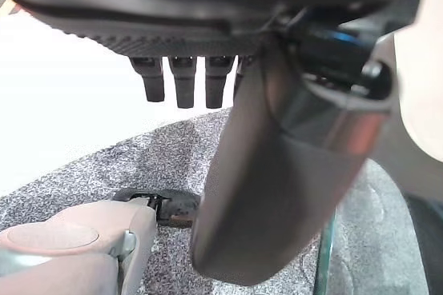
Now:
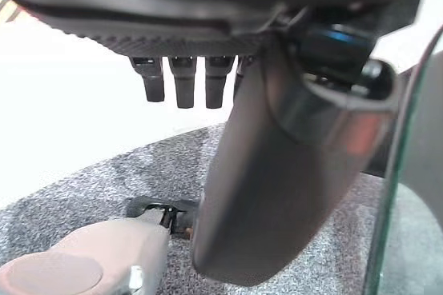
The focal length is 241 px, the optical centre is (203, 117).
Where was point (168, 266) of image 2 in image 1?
[155, 254]
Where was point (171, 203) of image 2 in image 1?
[156, 192]
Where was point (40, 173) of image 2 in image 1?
[22, 170]
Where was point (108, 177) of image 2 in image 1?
[92, 171]
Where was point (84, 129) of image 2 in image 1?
[66, 126]
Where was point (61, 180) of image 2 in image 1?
[44, 176]
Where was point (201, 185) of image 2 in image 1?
[185, 174]
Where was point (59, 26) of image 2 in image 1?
on the gripper
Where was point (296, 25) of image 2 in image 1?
on the gripper
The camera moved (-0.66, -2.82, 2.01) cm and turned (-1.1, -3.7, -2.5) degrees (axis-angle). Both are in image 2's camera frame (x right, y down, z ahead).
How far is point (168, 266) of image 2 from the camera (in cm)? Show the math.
Match in image 1: (155, 254)
Lens distortion: small
Corrected for the turn = (155, 254) rotated by (1.1, 3.7, 2.5) degrees = (166, 245)
Shift in y = 245 − 266 = -21 px
Pixels from centre = 245 − 117 = 128 px
Depth = (focal length × move down − pixels from centre × move ahead) / shift = (241 × (-2.82) − 128 × 2.01) / (-21) = (-679.62 − 257.28) / (-21) = -936.9 / (-21) = 44.6 cm
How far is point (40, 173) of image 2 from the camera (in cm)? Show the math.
Match in image 1: (22, 170)
Lens distortion: small
Corrected for the turn = (22, 170) rotated by (1.1, 3.7, 2.5) degrees = (44, 156)
Shift in y = 156 − 173 = -17 px
Pixels from centre = 156 − 117 = 39 px
Depth = (focal length × move down − pixels from centre × move ahead) / shift = (241 × (-2.82) − 39 × 2.01) / (-17) = (-679.62 − 78.39) / (-17) = -758.01 / (-17) = 44.6 cm
